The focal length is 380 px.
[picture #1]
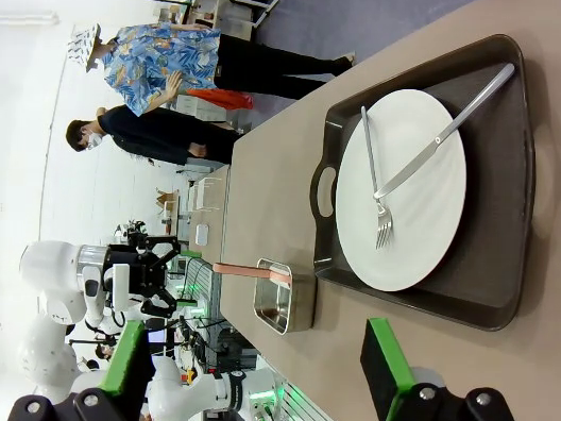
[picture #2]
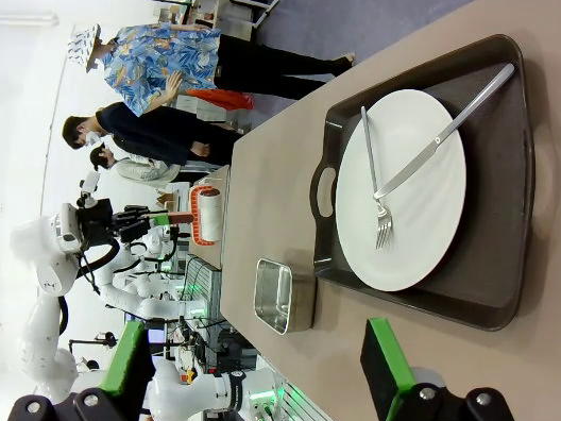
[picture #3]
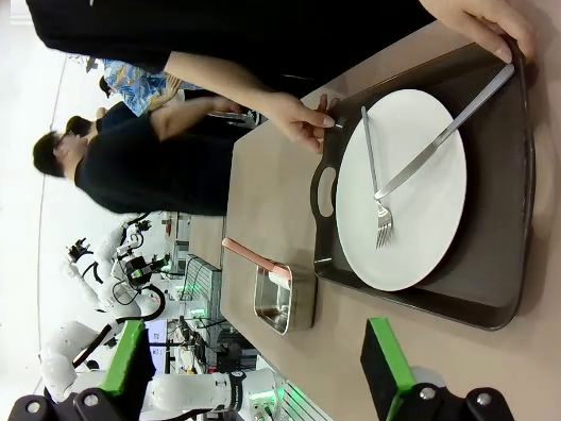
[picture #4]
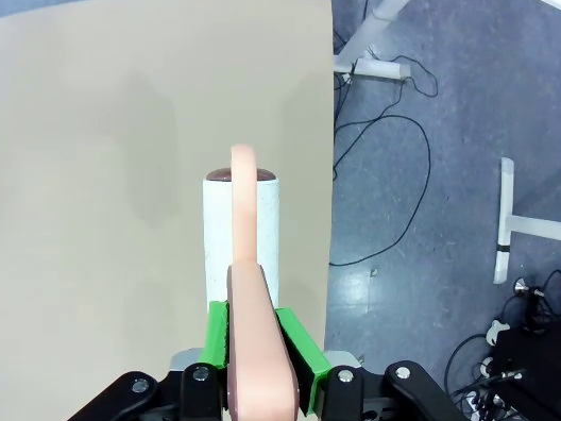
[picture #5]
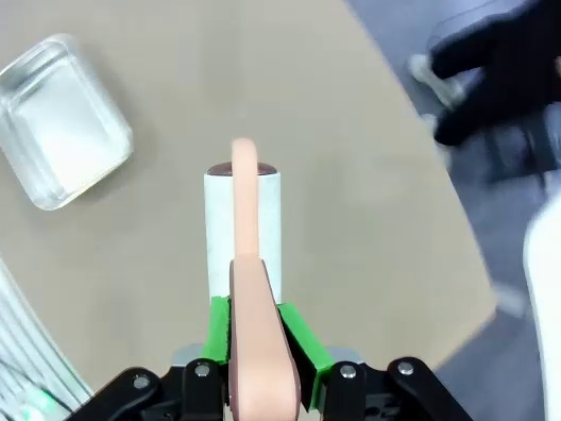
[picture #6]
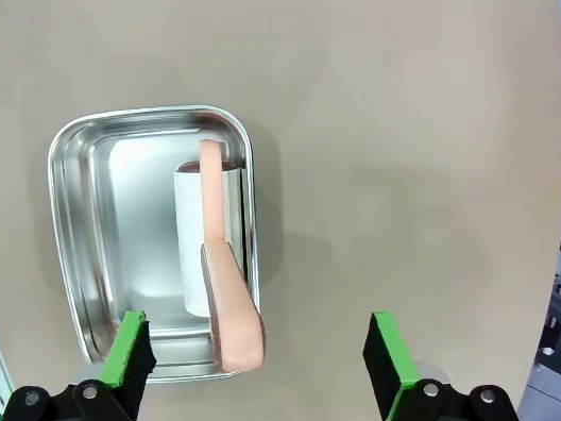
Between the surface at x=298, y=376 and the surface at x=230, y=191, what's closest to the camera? the surface at x=230, y=191
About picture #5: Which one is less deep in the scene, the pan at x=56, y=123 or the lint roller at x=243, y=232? the lint roller
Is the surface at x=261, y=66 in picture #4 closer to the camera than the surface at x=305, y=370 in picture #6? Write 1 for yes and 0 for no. 0
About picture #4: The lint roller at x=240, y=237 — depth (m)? 0.18 m
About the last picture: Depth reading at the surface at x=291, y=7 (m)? 0.27 m
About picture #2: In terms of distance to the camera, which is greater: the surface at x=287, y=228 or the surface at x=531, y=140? the surface at x=287, y=228
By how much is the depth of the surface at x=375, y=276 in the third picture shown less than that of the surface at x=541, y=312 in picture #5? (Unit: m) 0.15 m
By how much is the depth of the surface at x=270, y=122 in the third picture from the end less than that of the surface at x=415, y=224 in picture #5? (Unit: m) 0.14 m
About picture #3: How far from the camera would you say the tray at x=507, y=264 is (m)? 0.33 m
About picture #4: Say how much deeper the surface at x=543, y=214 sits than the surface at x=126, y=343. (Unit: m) 1.10 m
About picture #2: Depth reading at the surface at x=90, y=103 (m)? 4.33 m
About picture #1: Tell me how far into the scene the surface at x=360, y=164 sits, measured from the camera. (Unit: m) 0.56 m
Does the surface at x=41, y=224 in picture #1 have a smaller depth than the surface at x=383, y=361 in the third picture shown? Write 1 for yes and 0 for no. 0
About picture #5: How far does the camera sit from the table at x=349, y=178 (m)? 0.51 m
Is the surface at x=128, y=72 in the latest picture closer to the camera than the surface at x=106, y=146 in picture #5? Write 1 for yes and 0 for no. 1
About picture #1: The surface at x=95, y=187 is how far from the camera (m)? 4.35 m
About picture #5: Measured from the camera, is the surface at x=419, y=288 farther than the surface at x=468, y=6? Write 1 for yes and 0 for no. 0
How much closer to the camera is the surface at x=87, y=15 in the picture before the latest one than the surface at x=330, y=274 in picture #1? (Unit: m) 0.20 m
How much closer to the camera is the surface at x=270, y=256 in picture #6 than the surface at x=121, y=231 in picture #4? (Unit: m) 0.08 m
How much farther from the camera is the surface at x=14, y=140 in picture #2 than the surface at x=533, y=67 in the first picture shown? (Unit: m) 3.60 m
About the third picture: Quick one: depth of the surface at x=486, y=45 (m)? 0.32 m
